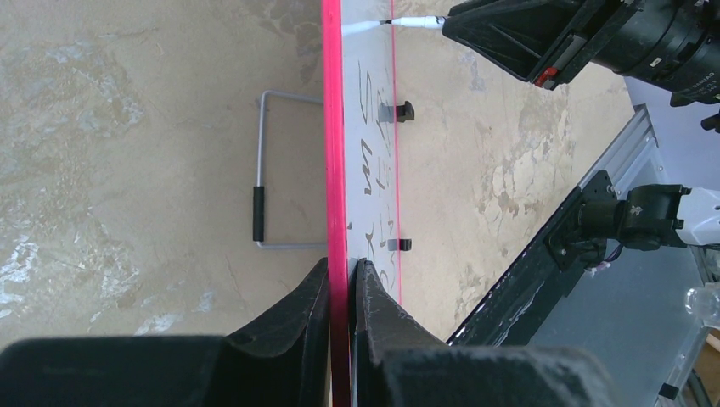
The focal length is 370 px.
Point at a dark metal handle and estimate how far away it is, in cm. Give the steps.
Pixel: (258, 190)
Endpoints: (258, 186), (258, 241)
Apparent size = 241 - 186 = 55 px
Real size ~ 5.3 cm
Depth = focal length * real size / apparent size = 370 * 5.3 / 55 = 35.7 cm
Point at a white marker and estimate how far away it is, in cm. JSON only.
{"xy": [430, 21], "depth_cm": 30.3}
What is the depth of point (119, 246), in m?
0.300
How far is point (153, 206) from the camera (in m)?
0.311
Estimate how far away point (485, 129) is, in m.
0.506
